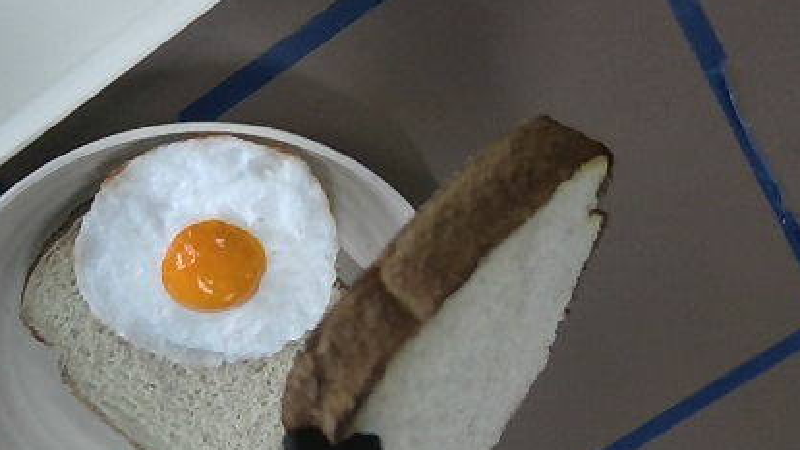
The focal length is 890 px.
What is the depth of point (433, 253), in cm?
16.1
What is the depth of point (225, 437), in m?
0.35
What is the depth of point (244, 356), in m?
0.33
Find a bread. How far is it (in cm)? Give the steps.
Position in the image: (429, 352)
Opposite edges: (375, 433), (567, 127)
Size in the image = sqrt((567 - 375)**2 + (433 - 127)**2) = 361 px
True size ~ 7.0 cm
Distance from the camera = focal length * true size / size in the image = 890 * 7.0 / 361 = 17.3 cm
